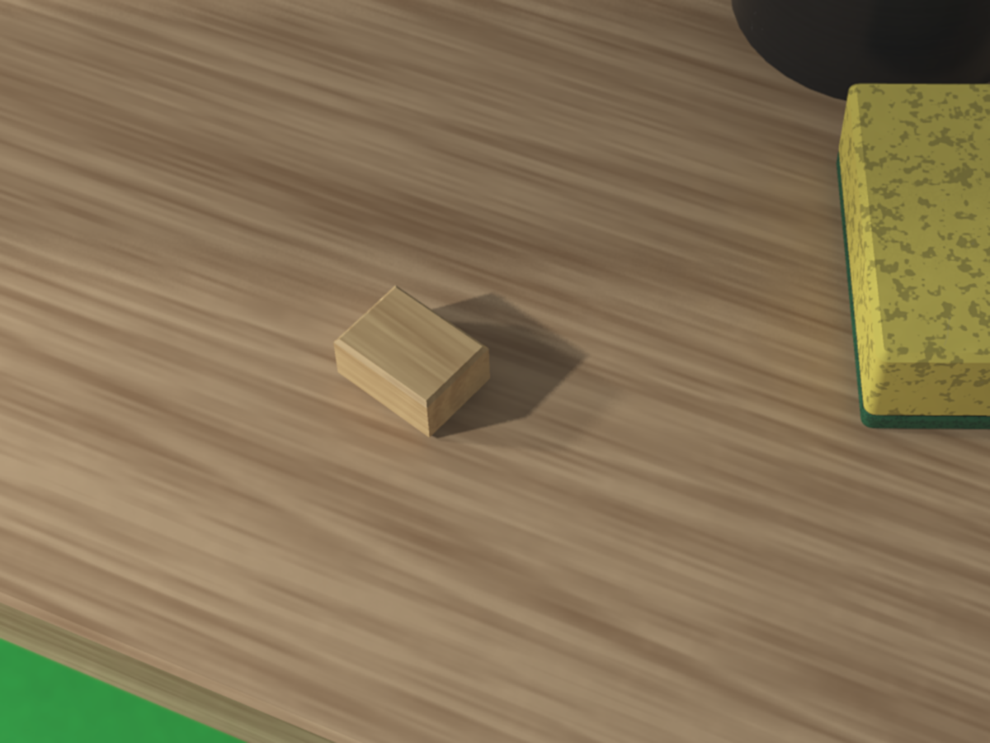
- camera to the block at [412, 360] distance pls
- around 57.3 centimetres
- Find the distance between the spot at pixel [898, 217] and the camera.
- around 57.6 centimetres
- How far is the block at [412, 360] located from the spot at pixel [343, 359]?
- around 2.2 centimetres
